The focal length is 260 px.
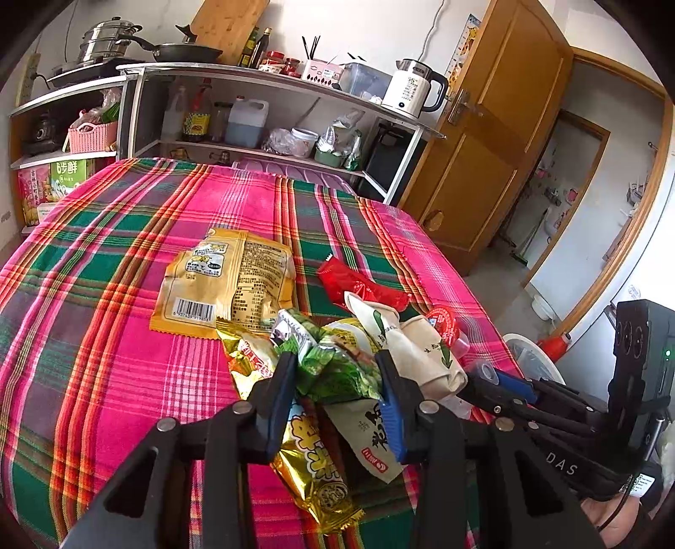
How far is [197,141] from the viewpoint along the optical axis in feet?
2.794

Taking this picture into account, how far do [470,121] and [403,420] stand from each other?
4.084 feet

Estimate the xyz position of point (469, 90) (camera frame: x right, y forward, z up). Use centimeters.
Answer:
(57.1, 73.6, 84.0)

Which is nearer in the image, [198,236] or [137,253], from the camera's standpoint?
[137,253]

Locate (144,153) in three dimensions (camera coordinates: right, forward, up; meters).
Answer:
(-0.714, 0.682, 0.518)

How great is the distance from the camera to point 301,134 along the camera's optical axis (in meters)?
0.979

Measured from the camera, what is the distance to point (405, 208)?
3.683 ft

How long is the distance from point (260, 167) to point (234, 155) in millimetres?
147

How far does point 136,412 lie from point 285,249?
17.8cm

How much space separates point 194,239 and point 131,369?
0.146m

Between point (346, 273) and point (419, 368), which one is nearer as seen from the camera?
point (419, 368)

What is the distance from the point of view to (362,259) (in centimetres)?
29.3

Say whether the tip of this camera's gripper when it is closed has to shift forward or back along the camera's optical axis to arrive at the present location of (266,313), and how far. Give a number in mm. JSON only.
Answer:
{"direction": "forward", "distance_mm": 45}

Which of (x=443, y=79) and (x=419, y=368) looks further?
(x=443, y=79)

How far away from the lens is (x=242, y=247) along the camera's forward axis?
0.661 ft

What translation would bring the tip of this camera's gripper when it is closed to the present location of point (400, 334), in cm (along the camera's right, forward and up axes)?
(3.7, 0.8, 1.1)

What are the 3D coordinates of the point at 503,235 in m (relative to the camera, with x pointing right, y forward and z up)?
(2.089, 2.652, 0.675)

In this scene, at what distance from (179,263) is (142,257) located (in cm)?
5.1

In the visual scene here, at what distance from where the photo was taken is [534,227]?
278.2 centimetres

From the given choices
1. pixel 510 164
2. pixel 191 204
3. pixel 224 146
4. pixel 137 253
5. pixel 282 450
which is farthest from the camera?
pixel 510 164

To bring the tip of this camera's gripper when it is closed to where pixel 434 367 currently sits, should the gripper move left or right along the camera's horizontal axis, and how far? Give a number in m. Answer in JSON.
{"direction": "right", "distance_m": 0.053}

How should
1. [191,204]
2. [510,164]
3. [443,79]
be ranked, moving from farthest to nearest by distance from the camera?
[510,164]
[443,79]
[191,204]

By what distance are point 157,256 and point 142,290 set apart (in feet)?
0.139

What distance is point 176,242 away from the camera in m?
0.211

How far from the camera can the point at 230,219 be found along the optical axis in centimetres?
26.9

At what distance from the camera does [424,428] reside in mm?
69

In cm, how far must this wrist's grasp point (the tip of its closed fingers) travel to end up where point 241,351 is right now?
5.0
